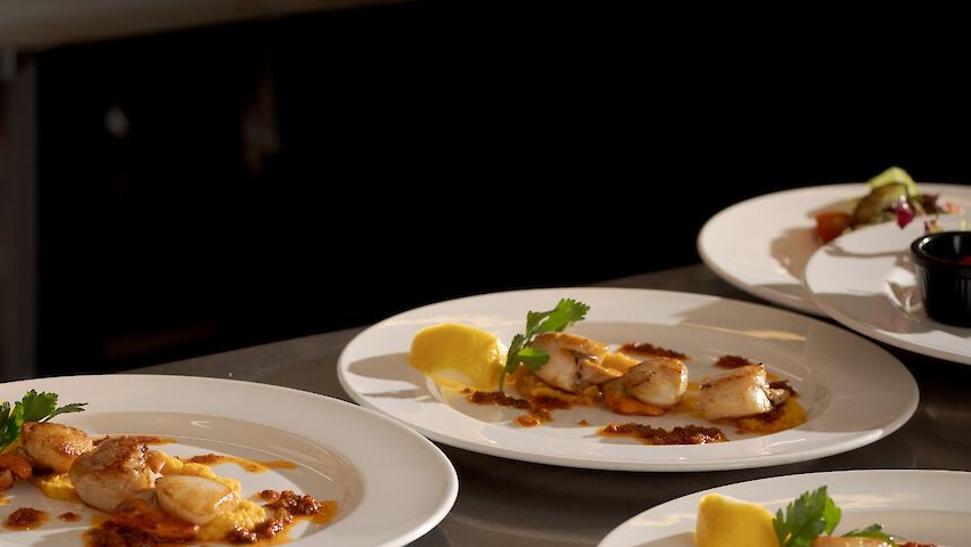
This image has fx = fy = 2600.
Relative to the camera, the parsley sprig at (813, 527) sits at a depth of 114.5 cm.
